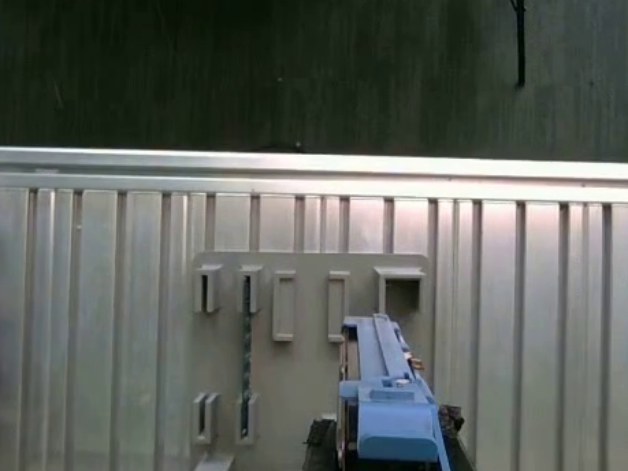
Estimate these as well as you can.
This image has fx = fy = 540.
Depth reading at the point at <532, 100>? ~127.2 cm
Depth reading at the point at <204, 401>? ~46.9 cm
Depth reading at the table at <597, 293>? ~47.4 cm
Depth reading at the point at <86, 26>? ~132.4 cm
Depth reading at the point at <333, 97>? ~129.5 cm
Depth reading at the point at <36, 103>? ~133.3 cm
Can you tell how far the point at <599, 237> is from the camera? ~47.2 cm
